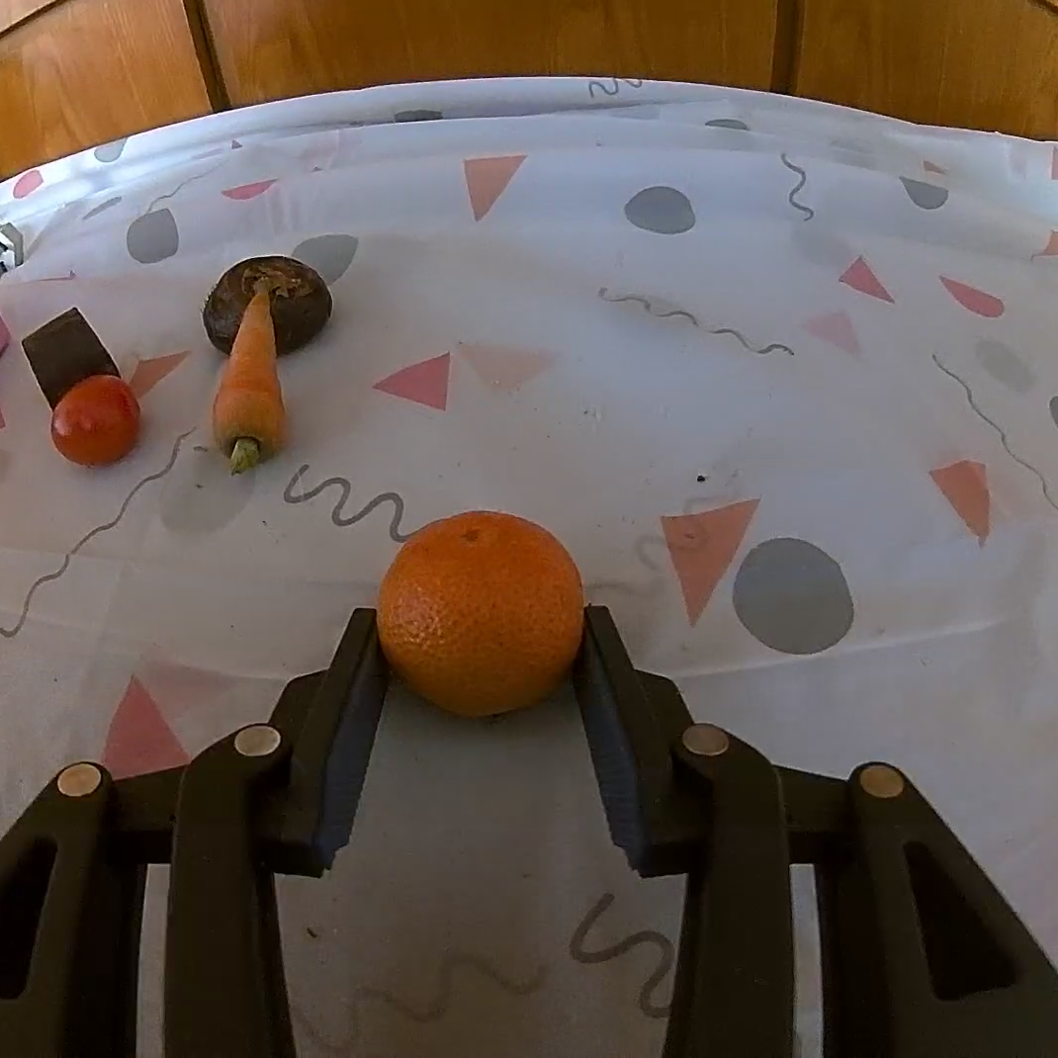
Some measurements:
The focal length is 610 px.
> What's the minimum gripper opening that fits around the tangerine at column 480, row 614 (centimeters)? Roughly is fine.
Roughly 4 centimeters.
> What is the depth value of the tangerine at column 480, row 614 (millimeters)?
Roughly 99 millimeters.
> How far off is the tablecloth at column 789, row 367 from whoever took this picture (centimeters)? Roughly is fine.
Roughly 17 centimeters.
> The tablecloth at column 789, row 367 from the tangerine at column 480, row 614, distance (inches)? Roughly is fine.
Roughly 5 inches.
